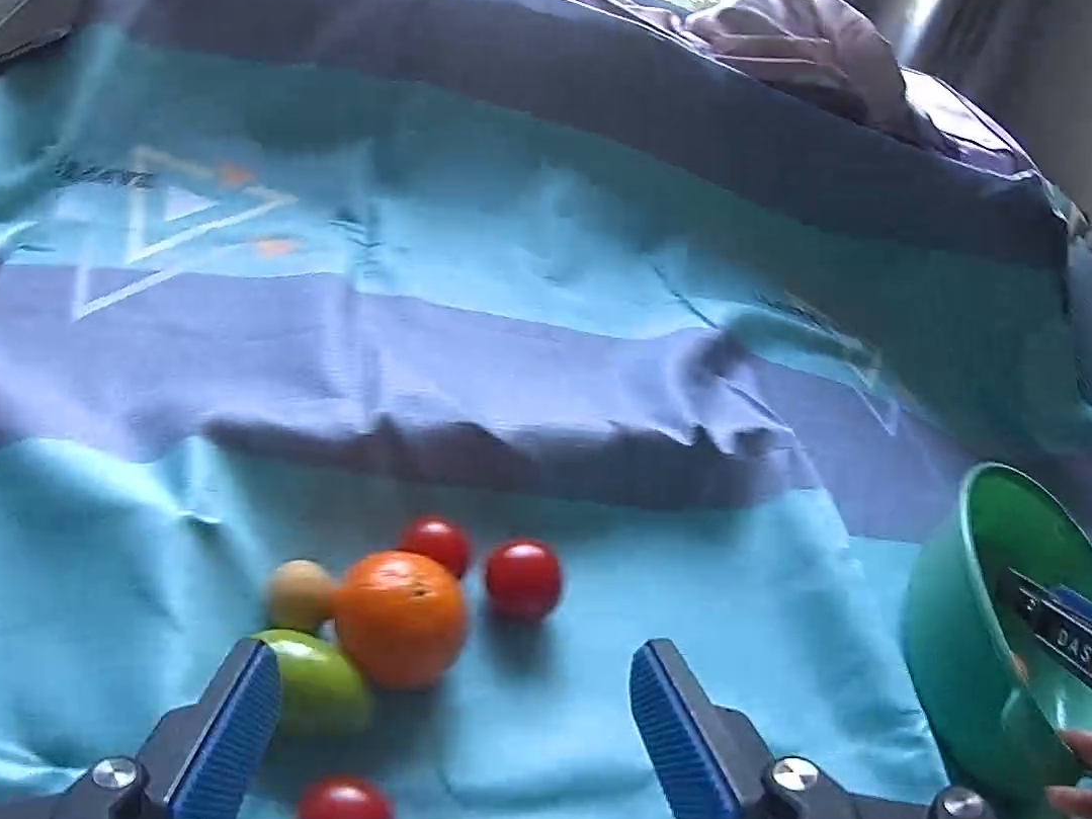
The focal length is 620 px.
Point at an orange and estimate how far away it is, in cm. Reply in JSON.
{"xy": [401, 607], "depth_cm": 18.7}
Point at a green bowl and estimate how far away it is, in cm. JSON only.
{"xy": [975, 680], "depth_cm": 21.4}
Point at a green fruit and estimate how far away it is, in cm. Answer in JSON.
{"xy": [322, 689], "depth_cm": 17.5}
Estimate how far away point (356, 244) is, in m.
0.39
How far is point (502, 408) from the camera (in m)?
0.28
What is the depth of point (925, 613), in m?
0.26
